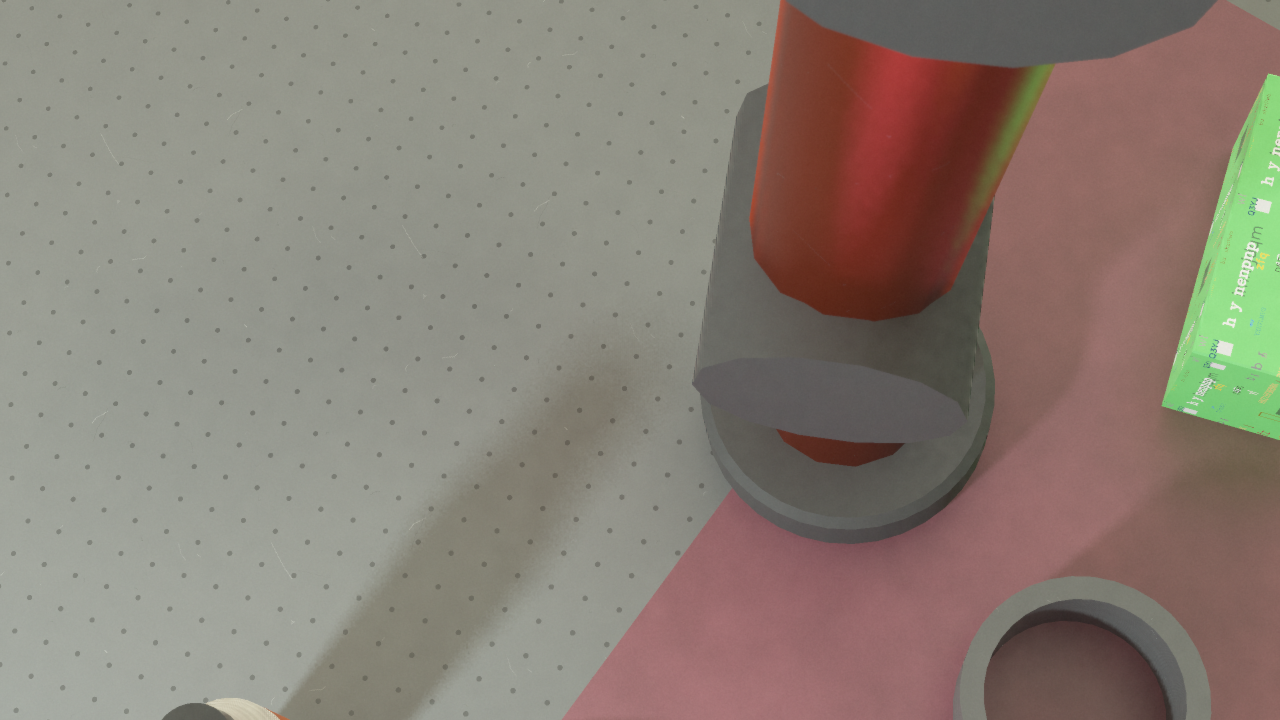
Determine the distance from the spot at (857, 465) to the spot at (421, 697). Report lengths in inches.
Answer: 8.1
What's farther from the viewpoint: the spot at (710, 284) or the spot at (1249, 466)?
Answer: spot at (1249, 466)
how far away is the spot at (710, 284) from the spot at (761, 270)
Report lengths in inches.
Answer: 1.5
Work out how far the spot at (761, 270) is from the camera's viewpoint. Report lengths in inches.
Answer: 24.4
